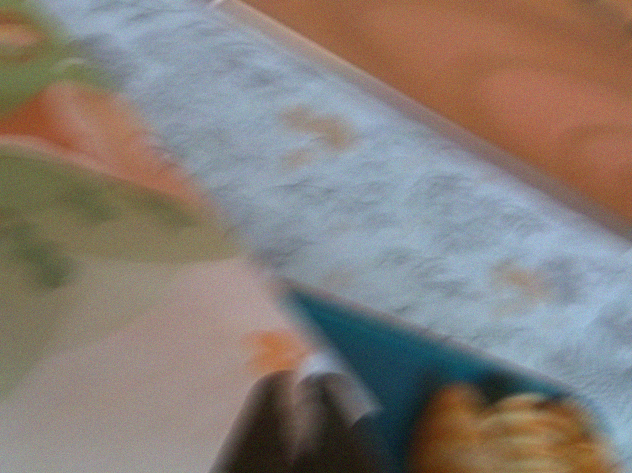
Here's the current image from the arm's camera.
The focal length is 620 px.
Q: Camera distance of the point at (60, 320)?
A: Approx. 0.240 m.
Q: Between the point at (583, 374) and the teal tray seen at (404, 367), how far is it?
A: Approx. 0.242 m.
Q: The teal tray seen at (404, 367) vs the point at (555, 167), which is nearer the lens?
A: The teal tray seen at (404, 367).
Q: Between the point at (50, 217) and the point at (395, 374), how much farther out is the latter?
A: Approx. 0.227 m.
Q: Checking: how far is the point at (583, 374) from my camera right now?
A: Approx. 0.632 m.
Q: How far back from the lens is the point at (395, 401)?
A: Approx. 0.475 m.
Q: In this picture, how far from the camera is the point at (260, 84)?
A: Approx. 0.520 m.
